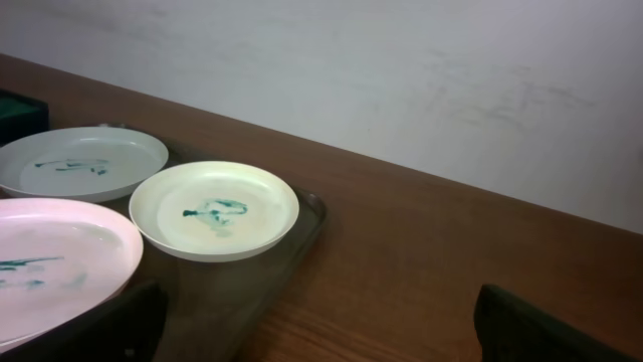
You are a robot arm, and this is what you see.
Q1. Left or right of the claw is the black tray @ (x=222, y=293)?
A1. Left.

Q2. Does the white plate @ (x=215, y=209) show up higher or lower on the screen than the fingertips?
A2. Higher.

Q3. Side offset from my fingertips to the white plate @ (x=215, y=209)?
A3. Left: 0.126 m.

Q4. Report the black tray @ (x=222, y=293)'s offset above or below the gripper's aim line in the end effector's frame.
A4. Down: 0.143 m.

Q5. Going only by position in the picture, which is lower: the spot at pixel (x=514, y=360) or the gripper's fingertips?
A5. The spot at pixel (x=514, y=360).

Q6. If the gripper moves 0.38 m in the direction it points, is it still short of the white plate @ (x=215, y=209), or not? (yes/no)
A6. No.

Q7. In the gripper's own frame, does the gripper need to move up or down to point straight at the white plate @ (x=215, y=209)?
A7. Down.

